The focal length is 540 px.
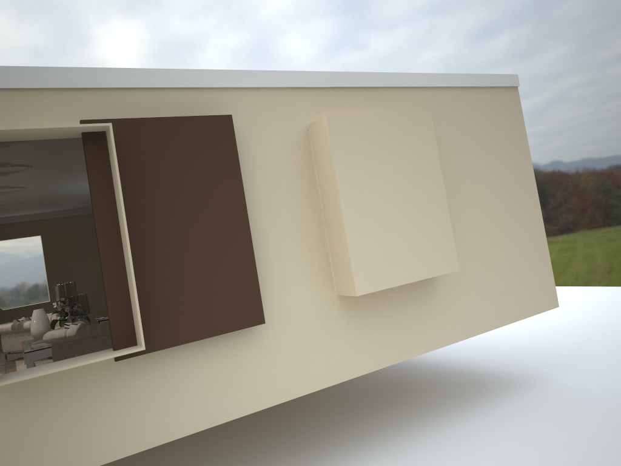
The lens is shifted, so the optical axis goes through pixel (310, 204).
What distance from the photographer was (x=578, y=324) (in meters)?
7.49

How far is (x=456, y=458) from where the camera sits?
13.4ft

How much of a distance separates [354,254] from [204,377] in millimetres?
1345

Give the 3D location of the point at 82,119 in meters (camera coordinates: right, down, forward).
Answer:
(-1.39, -0.51, 3.28)

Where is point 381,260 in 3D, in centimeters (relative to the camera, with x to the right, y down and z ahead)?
(54, 42, 407)

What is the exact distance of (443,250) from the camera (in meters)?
4.39

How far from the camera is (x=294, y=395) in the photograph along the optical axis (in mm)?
3881

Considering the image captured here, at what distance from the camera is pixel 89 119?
342 cm

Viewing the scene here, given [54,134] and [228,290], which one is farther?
[228,290]

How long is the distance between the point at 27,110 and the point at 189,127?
97 centimetres

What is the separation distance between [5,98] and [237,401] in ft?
7.94

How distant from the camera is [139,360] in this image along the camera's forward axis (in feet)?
11.1

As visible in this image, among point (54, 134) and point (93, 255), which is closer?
point (54, 134)

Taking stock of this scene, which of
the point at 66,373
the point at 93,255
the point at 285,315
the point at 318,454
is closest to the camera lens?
the point at 66,373

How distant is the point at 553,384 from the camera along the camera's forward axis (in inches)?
209

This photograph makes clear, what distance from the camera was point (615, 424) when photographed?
4217 mm

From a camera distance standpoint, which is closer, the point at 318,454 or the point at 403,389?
the point at 318,454

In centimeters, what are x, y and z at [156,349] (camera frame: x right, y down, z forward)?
(-95, 90, 332)

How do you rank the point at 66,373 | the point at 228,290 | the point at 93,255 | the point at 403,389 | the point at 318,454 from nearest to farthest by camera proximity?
the point at 66,373 < the point at 228,290 < the point at 318,454 < the point at 403,389 < the point at 93,255

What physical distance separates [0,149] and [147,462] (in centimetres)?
327

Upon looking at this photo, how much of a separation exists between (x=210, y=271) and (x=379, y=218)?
1363 millimetres

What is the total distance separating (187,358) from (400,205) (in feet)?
6.40

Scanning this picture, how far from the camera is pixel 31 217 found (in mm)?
10711
